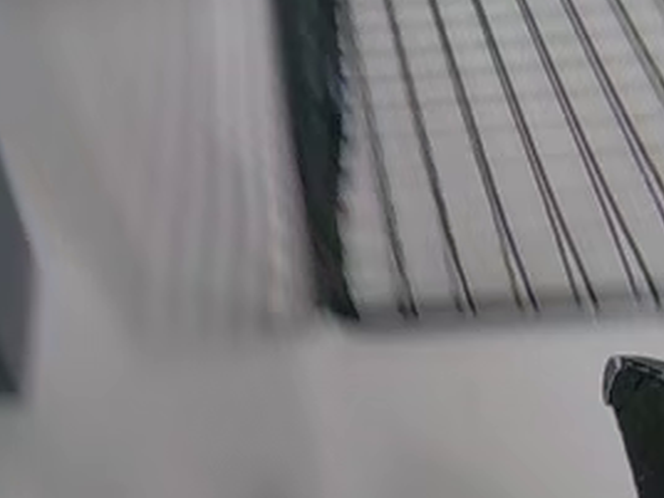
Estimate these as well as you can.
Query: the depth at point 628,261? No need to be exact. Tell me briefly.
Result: Around 222mm.
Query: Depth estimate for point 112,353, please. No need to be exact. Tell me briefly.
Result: Somewhere near 202mm.
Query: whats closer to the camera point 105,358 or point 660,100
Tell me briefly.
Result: That would be point 105,358.
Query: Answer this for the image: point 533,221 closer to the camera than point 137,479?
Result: No.
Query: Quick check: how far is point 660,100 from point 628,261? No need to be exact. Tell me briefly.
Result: They're about 61mm apart.
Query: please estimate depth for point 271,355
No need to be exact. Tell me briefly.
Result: Close to 202mm.
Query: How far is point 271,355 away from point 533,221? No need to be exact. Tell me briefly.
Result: My estimate is 71mm.
